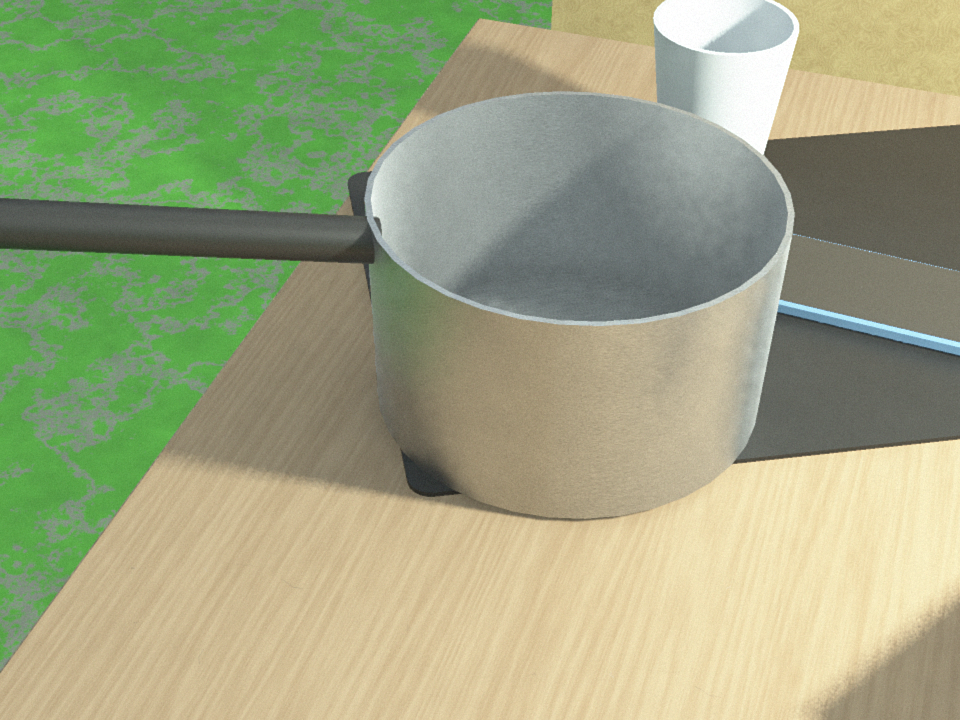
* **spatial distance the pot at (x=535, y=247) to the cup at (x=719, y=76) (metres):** 0.14
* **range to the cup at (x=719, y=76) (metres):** 0.89
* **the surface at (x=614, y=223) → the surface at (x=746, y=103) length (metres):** 0.11
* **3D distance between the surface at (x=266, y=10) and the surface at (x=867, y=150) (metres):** 1.79
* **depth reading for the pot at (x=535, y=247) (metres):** 0.87
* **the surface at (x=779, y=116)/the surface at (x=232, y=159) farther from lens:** surface at (x=232, y=159)
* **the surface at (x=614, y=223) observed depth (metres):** 0.86
